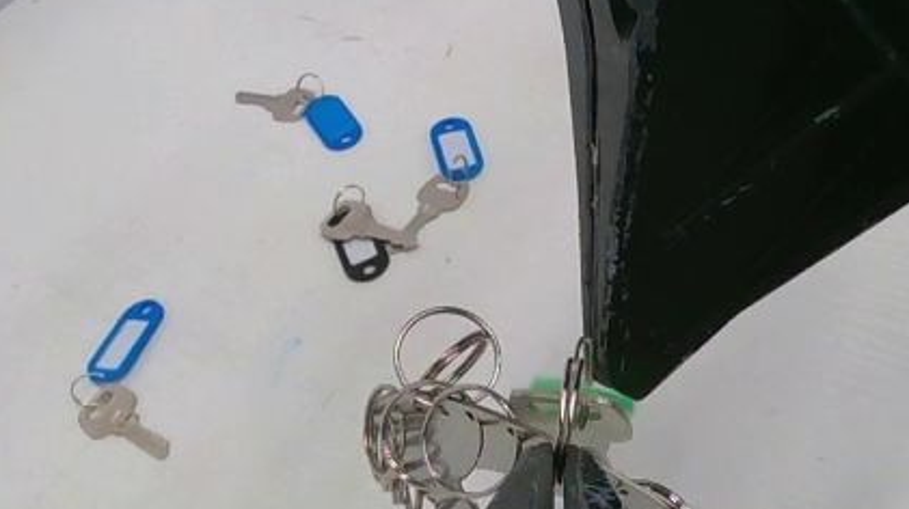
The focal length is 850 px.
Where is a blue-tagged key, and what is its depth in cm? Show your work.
Position in the image: (119, 352)
Opposite edges: (99, 382), (154, 299)
Span in pixels = √((154 - 99)² + (382 - 299)²) = 100 px
Real span ≈ 4.7 cm
Depth = focal length · real span / span in pixels = 850 · 4.7 / 100 = 40.0 cm
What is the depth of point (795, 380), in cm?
33.3
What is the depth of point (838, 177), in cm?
14.5
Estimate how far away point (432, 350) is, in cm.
36.8
